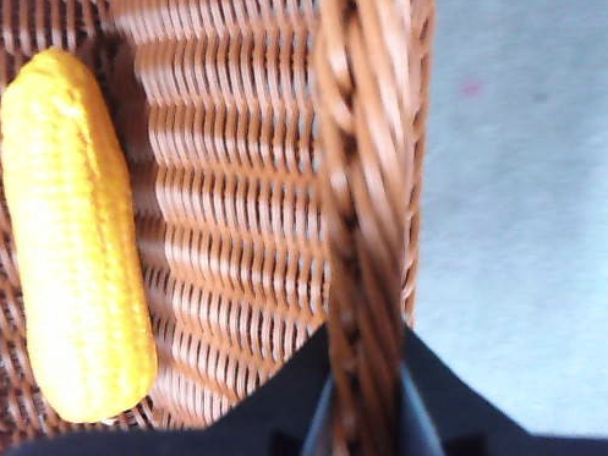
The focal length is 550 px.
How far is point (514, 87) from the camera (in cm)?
30.6
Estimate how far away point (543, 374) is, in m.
0.323
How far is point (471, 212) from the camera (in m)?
0.318
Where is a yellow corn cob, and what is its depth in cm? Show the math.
Location: (75, 234)
Endpoints: (45, 50), (102, 421)
Size in pixels = sqrt((102 - 45)^2 + (421 - 50)^2) = 375 px
True size ≈ 13.4 cm
Depth = focal length * true size / size in pixels = 550 * 13.4 / 375 = 19.7 cm
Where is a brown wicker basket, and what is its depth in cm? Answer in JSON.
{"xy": [264, 172], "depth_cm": 17.8}
